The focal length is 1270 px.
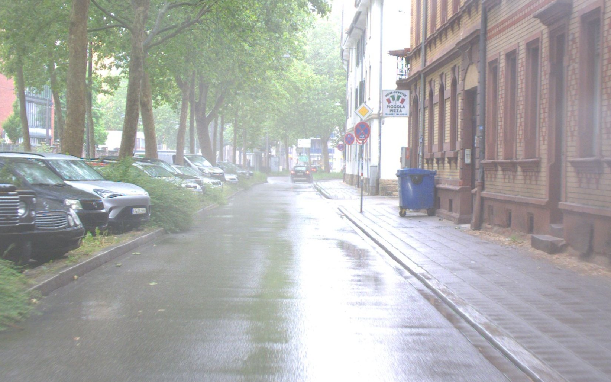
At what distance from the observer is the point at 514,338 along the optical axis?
1123cm

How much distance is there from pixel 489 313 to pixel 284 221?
67.1ft

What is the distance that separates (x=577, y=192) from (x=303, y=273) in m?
20.1

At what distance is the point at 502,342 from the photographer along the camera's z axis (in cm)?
1101

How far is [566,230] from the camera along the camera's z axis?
20309 millimetres

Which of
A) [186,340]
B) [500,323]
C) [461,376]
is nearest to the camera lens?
[461,376]

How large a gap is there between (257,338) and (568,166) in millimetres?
10679

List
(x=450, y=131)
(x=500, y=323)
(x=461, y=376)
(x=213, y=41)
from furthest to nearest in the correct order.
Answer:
1. (x=213, y=41)
2. (x=450, y=131)
3. (x=500, y=323)
4. (x=461, y=376)

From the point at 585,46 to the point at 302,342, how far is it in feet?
31.8

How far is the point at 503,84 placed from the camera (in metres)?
26.9

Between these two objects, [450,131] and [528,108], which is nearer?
[528,108]

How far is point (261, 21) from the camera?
4821 cm

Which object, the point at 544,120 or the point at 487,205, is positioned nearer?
the point at 544,120

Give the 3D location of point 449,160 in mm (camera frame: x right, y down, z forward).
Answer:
(3999, -840, 35396)

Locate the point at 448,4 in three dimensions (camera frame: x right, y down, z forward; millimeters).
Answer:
(4056, -5249, 36117)

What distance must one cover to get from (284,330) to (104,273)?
18.3 feet

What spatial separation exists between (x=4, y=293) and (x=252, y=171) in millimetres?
66399

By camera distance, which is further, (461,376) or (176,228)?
(176,228)

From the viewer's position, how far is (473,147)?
30.4m

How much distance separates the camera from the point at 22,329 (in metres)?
11.1

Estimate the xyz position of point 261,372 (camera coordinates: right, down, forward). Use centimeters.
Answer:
(-33, 135, 957)

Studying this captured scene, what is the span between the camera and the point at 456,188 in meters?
33.7

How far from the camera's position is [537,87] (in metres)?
22.7
